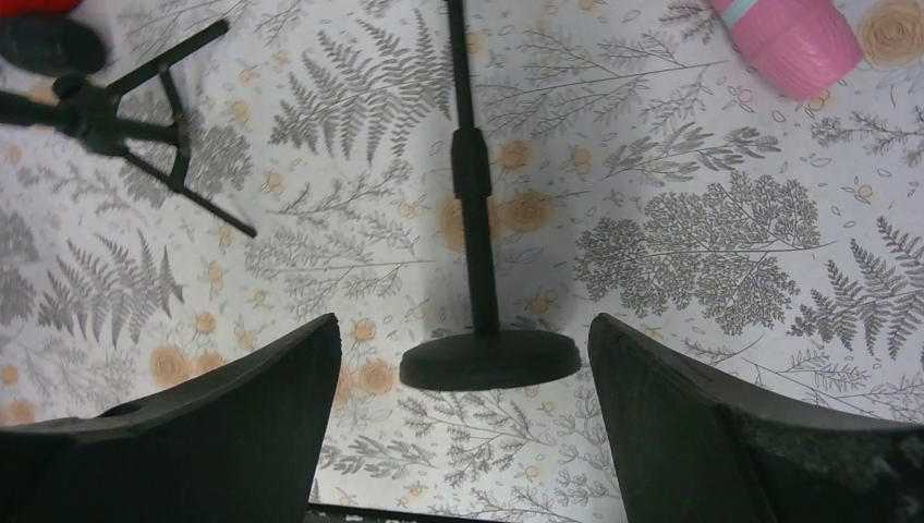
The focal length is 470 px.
How far should you strafe to line up with the pink microphone at column 793, row 38?
Answer:
From here, 6.9 inches right.
How far should I advance the hand so its fingertips are level with the pink microphone at column 793, row 38?
Answer:
Something like 6.8 inches.
